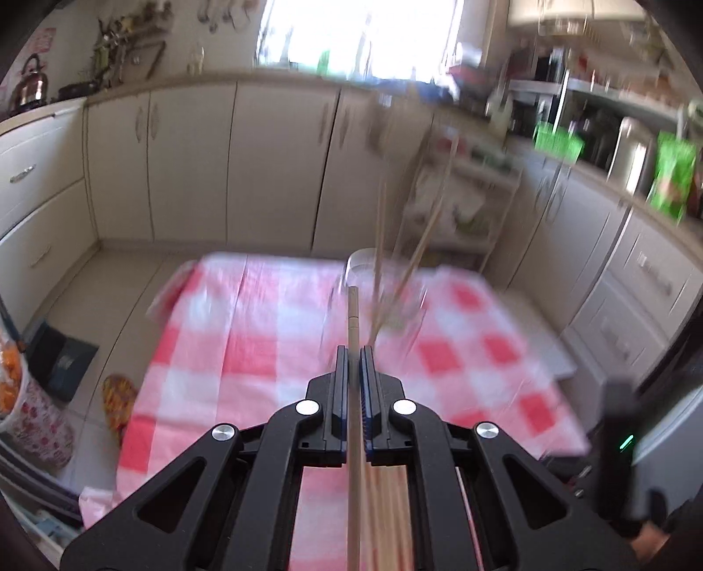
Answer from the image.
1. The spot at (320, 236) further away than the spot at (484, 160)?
Yes.
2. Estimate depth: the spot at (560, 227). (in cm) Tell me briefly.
The spot at (560, 227) sits about 71.0 cm away.
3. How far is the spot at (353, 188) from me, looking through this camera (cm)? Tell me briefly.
100.5 cm or so.
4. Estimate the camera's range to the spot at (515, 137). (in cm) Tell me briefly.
The camera is 102.1 cm from the spot at (515, 137).
